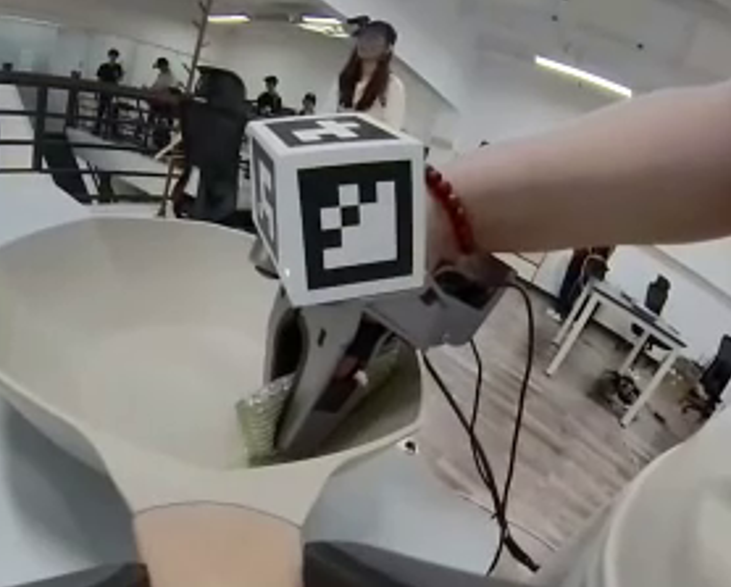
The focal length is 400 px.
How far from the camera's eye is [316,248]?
0.166 meters

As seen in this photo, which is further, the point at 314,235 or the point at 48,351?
the point at 48,351

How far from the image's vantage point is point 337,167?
0.160 metres

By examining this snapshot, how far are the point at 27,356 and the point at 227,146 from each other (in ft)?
6.409

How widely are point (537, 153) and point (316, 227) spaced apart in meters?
0.141

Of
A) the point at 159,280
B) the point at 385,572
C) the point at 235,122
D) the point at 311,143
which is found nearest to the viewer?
the point at 385,572

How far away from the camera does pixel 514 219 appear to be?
0.775 ft

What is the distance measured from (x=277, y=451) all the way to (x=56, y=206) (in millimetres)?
586

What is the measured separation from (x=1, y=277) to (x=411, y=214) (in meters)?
0.257

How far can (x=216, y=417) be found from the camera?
10.70 inches

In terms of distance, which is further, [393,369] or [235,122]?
[235,122]

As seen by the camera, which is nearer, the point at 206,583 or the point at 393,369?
the point at 206,583

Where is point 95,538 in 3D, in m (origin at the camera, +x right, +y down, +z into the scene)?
(-0.132, 0.128, 0.147)

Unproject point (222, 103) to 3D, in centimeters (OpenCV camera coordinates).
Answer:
(-64.9, -97.1, 183.7)

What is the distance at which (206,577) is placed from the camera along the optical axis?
0.285 ft

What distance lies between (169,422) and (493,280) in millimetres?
233

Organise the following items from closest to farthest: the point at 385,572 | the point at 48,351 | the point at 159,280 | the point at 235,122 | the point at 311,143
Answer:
the point at 385,572 → the point at 311,143 → the point at 48,351 → the point at 159,280 → the point at 235,122

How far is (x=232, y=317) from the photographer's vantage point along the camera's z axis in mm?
361

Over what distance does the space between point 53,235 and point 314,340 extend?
0.224 metres

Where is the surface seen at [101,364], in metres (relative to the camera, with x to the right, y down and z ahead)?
(-0.203, 0.052, 0.258)

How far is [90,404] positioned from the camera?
0.221m

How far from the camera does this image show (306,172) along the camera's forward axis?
0.156 m

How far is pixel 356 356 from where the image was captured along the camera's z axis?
0.221 m
